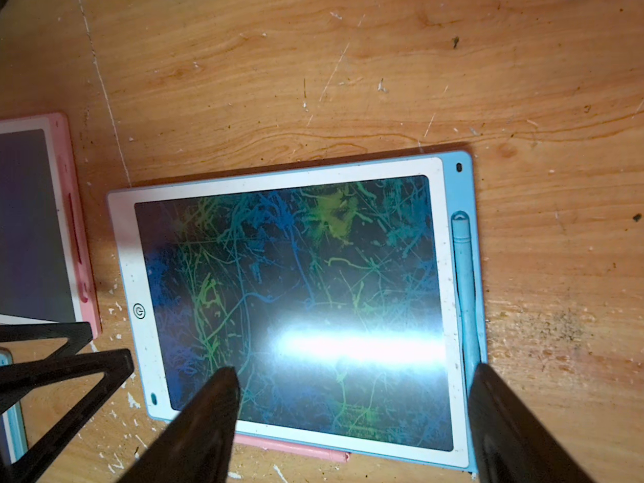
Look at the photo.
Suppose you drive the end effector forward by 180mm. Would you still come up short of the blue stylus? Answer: Nope
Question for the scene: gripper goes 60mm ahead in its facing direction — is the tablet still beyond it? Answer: Yep
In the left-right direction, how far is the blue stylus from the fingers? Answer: Right 63mm
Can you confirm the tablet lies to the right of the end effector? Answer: Nope
